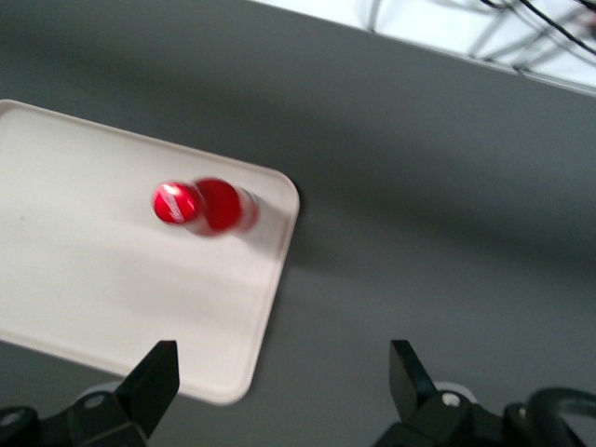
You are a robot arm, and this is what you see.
(1) I'm trying to figure out if the spot at pixel (x=532, y=296) or the spot at pixel (x=183, y=218) is closer to the camera. Which?
Solution: The spot at pixel (x=183, y=218).
(2) Straight-line distance, the coke bottle seen at (x=200, y=206) to the pale beige-pink tray seen at (x=85, y=280), in cm?
Solution: About 25.4 centimeters.
(3) What is the distance between the camera and the coke bottle seen at (x=200, y=206), in cm?
Solution: About 25.3 centimeters.
(4) Can you measure the spot at pixel (x=532, y=296) to the spot at pixel (x=74, y=279), in cm?
Solution: About 52.6 centimeters.
(5) Estimate, in the real 3D scene, the distance from the spot at pixel (x=582, y=188) to the spot at pixel (x=248, y=100). Use cm.
Solution: About 39.1 centimeters.
(6) How far away does the pale beige-pink tray seen at (x=85, y=280) sit from the point where this was shot, in cm?
Solution: About 41.4 centimeters.
